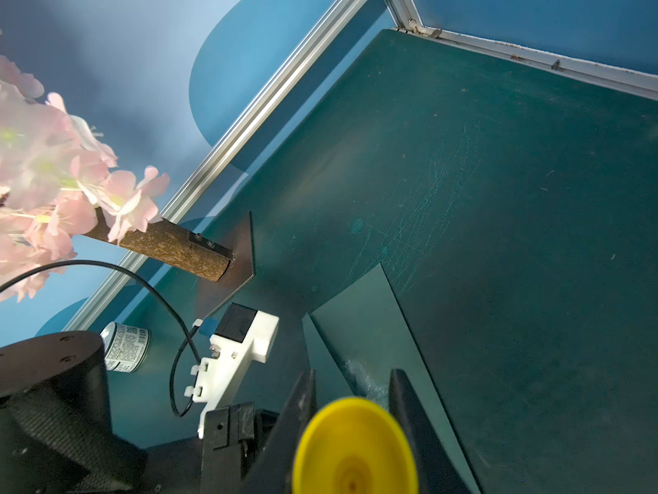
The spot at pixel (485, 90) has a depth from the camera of 292 millimeters.
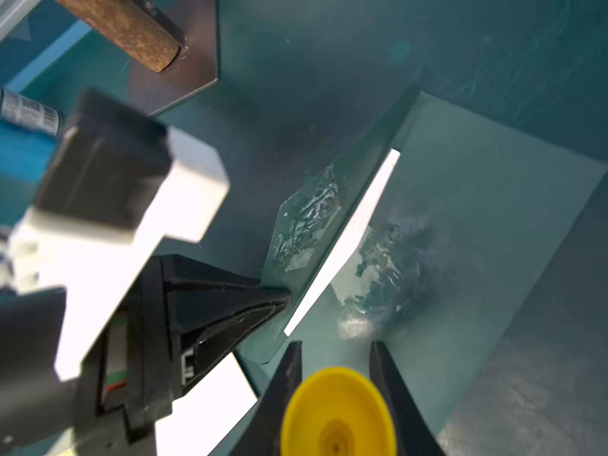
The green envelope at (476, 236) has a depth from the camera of 151 millimeters.
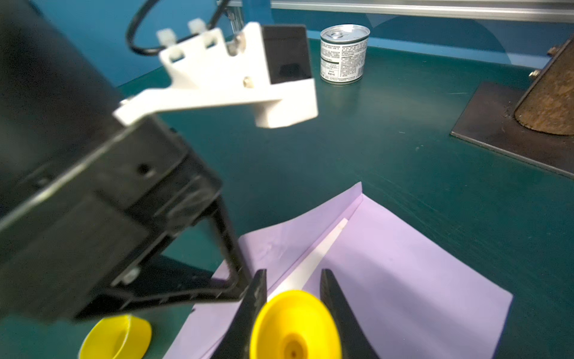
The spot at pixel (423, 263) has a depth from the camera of 159 millimeters.
